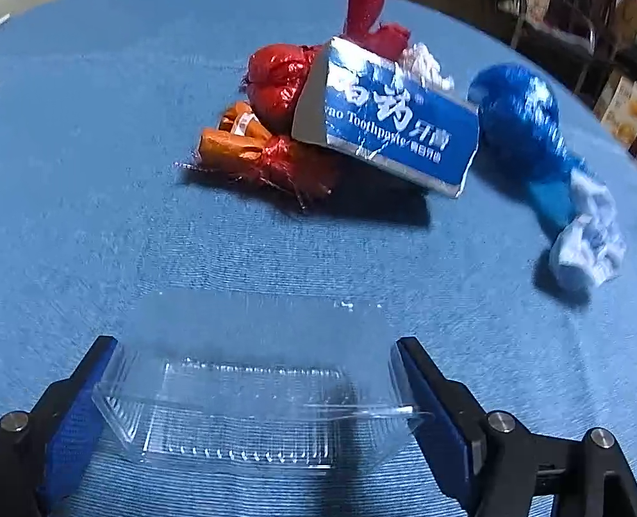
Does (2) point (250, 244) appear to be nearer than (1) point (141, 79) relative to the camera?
Yes

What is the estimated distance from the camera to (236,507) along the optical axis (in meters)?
0.109

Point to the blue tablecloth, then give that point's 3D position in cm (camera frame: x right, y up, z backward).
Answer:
[101, 208], at (-10.8, 2.5, -17.4)

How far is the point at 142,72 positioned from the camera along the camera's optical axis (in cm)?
26.6

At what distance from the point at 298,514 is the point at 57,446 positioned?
0.082 m

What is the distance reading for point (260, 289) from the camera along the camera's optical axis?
0.536 feet

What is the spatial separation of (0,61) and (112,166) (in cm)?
26.6

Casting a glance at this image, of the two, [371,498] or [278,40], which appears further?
[278,40]

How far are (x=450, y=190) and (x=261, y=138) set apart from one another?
9.9 centimetres

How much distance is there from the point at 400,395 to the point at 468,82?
0.354 m

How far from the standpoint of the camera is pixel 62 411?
69mm

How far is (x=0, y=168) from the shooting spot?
178 mm

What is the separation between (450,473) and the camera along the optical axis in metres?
0.076

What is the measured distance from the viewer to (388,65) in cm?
17.2

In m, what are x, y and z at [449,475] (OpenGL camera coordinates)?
(0.031, -0.049, -0.076)

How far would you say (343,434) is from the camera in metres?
0.132

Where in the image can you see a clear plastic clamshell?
(242, 413)

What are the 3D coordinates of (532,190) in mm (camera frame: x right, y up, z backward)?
(150, 44, -241)

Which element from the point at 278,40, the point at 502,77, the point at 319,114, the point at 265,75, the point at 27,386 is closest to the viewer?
the point at 27,386
